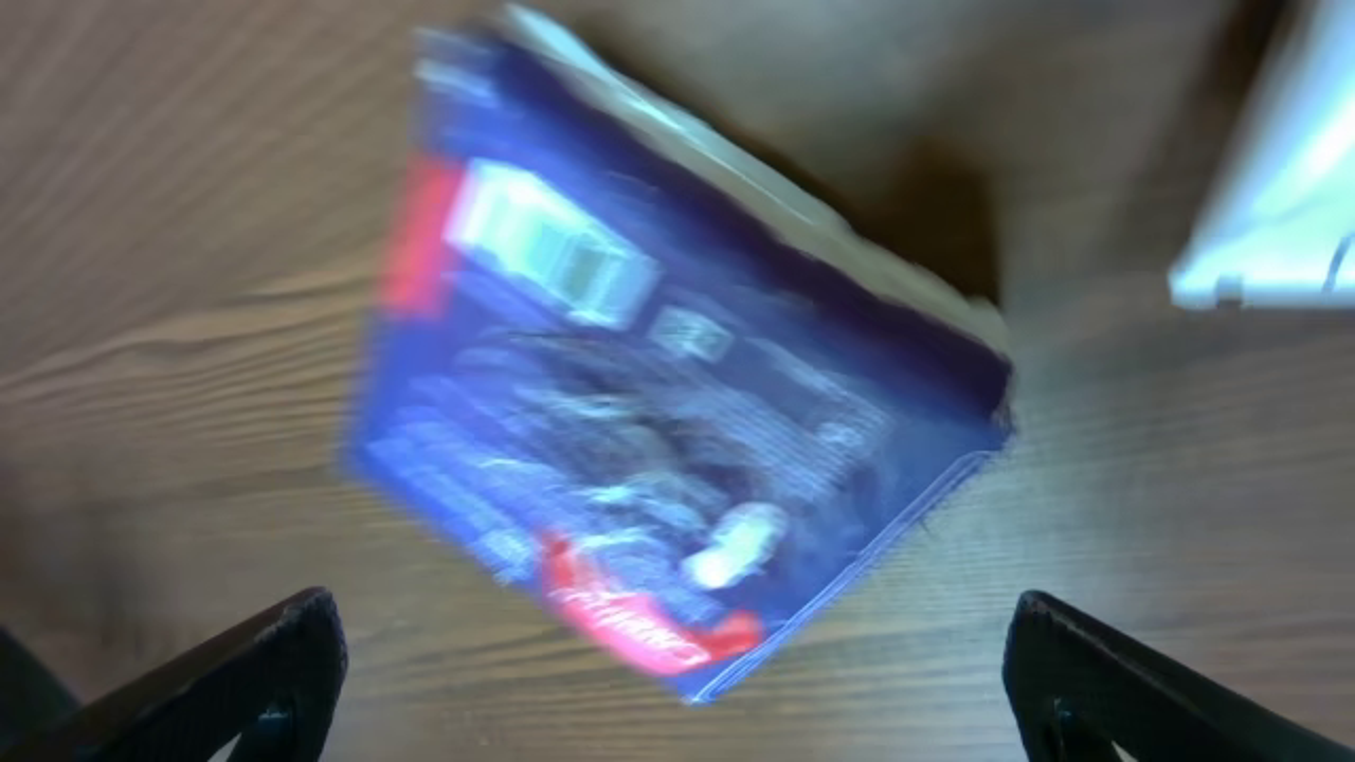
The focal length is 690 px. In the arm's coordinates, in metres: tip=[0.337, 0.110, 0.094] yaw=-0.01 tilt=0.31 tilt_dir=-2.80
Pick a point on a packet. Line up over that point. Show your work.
Packet: at (684, 394)
Going straight down, the gripper lands at: (742, 436)
Error right in the picture ≈ -0.012 m
Error up in the picture ≈ 0.007 m
Picture right, in the arm's axes = (cos(yaw), sin(yaw)) = (cos(-0.01), sin(-0.01)) = (1.000, -0.010)
Picture up, in the arm's axes = (-sin(yaw), cos(yaw)) = (0.010, 1.000)
Move = error right * picture right + error up * picture up = -0.012 * (1.000, -0.010) + 0.007 * (0.010, 1.000) = (-0.012, 0.007) m
Goal = tip + move = (0.337, 0.110) + (-0.012, 0.007) = (0.325, 0.117) m
Length of the move = sqrt((-0.012)^2 + 0.007^2) = 0.014 m
Lined up before moving (within 0.02 m)? 0.014 < 0.02, so yes
